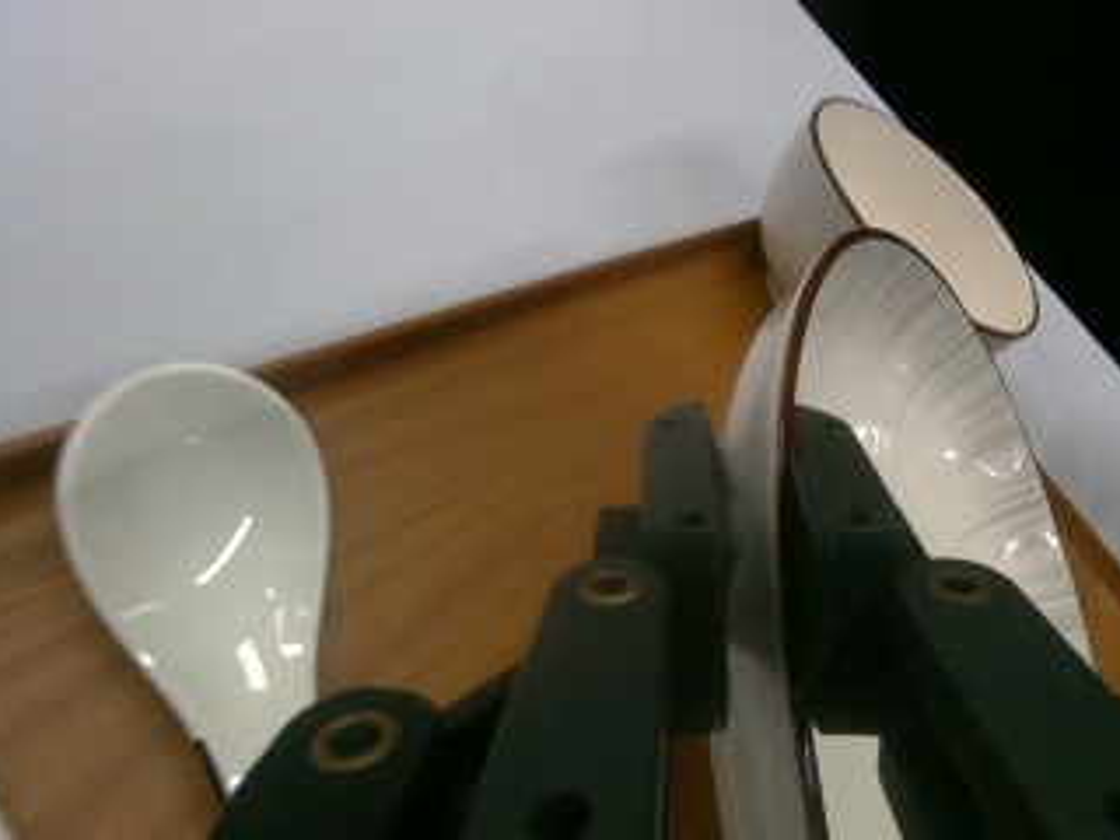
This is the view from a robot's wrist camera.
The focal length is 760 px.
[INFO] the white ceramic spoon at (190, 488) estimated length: 6.5cm
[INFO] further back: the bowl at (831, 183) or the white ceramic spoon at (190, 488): the bowl
